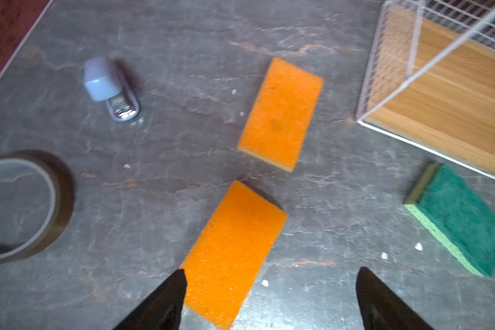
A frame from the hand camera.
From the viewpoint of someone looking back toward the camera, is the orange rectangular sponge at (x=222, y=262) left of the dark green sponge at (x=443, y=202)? No.
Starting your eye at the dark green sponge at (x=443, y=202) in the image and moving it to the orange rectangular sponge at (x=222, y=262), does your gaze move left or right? Left.
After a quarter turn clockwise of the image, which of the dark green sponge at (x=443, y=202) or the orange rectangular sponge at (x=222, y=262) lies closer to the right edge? The dark green sponge.
